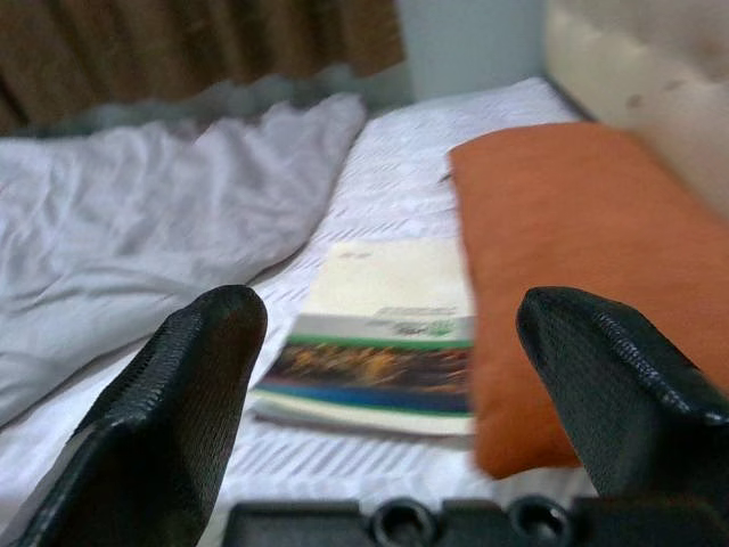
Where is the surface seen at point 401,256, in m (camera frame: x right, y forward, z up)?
(0.047, 0.588, 0.015)

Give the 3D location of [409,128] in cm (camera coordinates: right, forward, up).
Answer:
(9.5, 96.7, 29.5)

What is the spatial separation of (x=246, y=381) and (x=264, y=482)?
1.094ft

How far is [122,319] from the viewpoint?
20.63 inches

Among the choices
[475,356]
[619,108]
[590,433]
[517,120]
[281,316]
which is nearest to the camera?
[590,433]

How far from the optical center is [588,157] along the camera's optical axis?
0.479m

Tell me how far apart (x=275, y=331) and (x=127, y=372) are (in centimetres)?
46.0

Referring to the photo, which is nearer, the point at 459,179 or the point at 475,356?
the point at 475,356

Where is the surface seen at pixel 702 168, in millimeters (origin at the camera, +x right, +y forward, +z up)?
(320, 434, 95)

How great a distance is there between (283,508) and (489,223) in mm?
414

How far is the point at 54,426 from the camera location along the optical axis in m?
0.460

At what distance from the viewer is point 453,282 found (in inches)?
20.47

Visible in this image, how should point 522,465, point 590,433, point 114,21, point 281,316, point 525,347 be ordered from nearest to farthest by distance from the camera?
point 590,433 < point 525,347 < point 522,465 < point 281,316 < point 114,21

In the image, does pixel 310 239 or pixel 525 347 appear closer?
pixel 525 347

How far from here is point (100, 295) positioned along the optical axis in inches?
21.38

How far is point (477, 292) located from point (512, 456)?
0.459 feet

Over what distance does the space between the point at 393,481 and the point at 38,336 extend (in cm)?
41.0

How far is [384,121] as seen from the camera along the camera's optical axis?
1041 mm

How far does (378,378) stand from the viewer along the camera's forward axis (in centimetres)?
42.8

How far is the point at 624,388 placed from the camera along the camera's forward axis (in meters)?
0.067

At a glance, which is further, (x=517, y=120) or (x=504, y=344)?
(x=517, y=120)

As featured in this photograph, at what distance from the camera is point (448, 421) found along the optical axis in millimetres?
377

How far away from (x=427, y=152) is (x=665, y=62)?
16.12 inches
